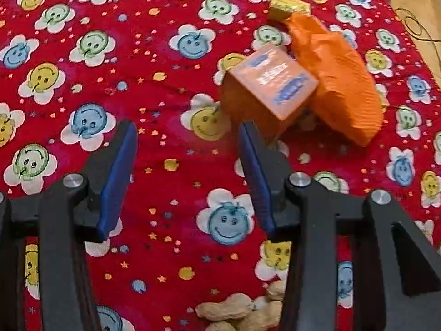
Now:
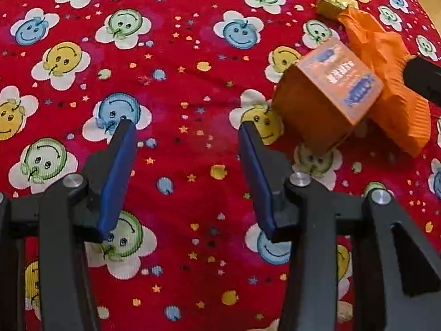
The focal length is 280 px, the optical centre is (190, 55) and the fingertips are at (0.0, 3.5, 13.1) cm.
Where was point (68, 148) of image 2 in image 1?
[50, 151]
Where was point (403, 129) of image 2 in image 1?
[345, 122]
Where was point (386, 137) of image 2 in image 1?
[332, 129]
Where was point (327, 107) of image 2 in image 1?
[259, 106]
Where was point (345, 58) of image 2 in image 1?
[278, 61]
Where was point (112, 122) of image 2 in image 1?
[84, 127]
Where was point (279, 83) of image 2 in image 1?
[221, 88]
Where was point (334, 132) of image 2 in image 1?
[270, 128]
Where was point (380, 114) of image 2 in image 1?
[320, 109]
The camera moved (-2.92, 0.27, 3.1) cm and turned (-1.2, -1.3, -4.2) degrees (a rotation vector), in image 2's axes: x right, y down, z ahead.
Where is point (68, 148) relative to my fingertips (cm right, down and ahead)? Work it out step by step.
In image 1: (50, 151)
Lens distortion: too large to triangulate
Depth by eye ≈ 14.3 cm
Right of the camera ≈ -7.0 cm
Down from the camera ≈ 5.3 cm
From the fingertips = (right, down, depth) - fingertips = (-7.0, 5.3, 14.3) - (0.0, 3.5, 13.1) = (-7.0, 1.8, 1.2) cm
If I closed now, would that point be between the fingertips? no
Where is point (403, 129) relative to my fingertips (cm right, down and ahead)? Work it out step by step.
In image 1: (345, 122)
Lens distortion: too large to triangulate
Depth by eye ≈ 13.7 cm
Right of the camera ≈ 13.7 cm
Down from the camera ≈ 4.8 cm
From the fingertips = (right, down, depth) - fingertips = (13.7, 4.8, 13.7) - (0.0, 3.5, 13.1) = (13.7, 1.3, 0.6) cm
If I closed now, would that point be between the fingertips? no
